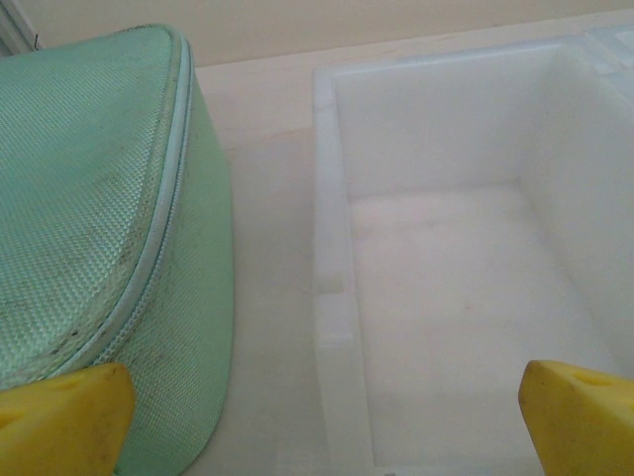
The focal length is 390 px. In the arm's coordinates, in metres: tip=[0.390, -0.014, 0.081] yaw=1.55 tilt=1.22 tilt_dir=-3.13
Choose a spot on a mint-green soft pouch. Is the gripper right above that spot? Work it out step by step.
Mint-green soft pouch: at (90, 198)
Where the gripper would land: (324, 382)
Gap right in the image ≈ -0.070 m
Gap up in the image ≈ 0.052 m
Image right, in the arm's axes = (cos(yaw), sin(yaw)) = (cos(1.55), sin(1.55)) = (0.021, 1.000)
Image up, in the arm's axes = (-sin(yaw), cos(yaw)) = (-1.000, 0.021)
Move = gap right × image right + gap up × image up = -0.070 × (0.021, 1.000) + 0.052 × (-1.000, 0.021) = (-0.053, -0.069) m
Target = tip + move = (0.390, -0.014) + (-0.053, -0.069) = (0.337, -0.083) m
Distance to move = √((-0.053)² + (-0.069)²) = 0.087 m
Lined up (within 0.02 m)? 0.087 ≥ 0.02, so no
